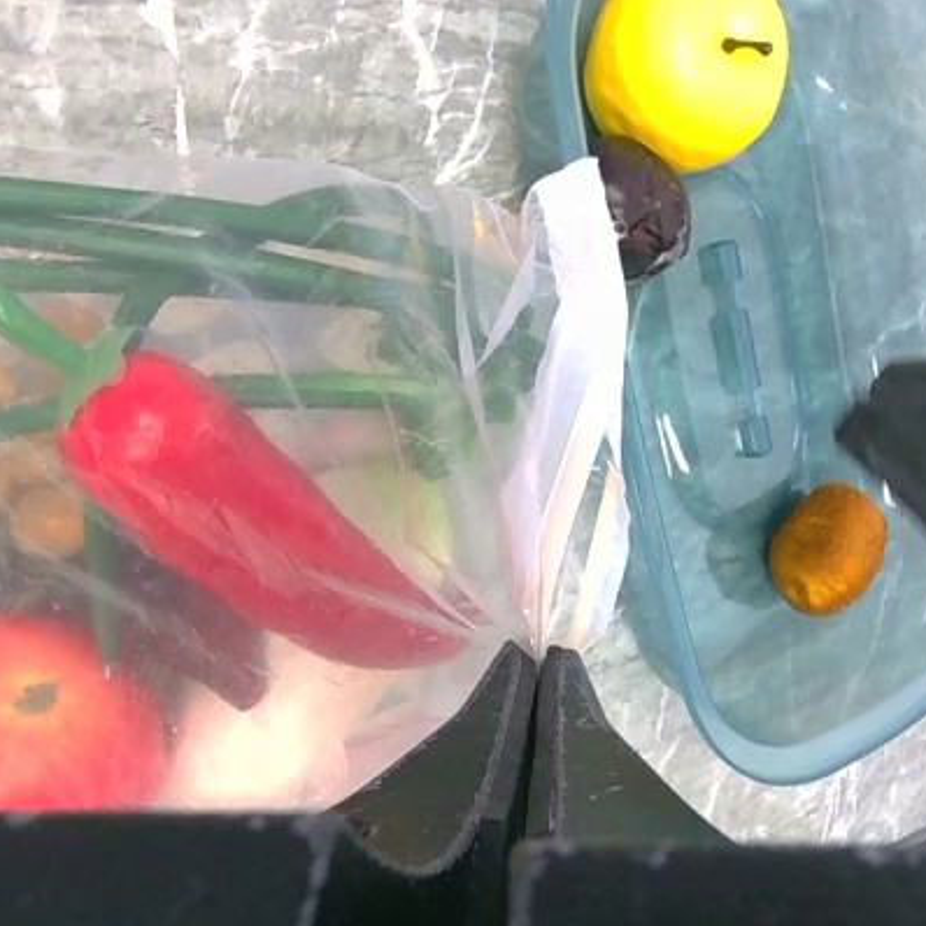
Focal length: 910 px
[request] the whitish zipper seen at <582, 345> or the small orange fruit seen at <829, 550> nearer to camera
Reply in plain English.
[reply] Comparing how far the whitish zipper seen at <582, 345> and the small orange fruit seen at <829, 550> are from the camera, the nearer is the whitish zipper.
[request] Which has the lower depth value, the red chili seen at <226, 503> or the yellow round fruit seen at <687, 66>? Reply in plain English.
[reply] Checking the red chili seen at <226, 503> against the yellow round fruit seen at <687, 66>, the one with less depth is the red chili.
[request] Do you know how wide the small orange fruit seen at <829, 550> is, in centimeters? Reply in plain English.
[reply] For the small orange fruit seen at <829, 550>, the width is 5.2 cm.
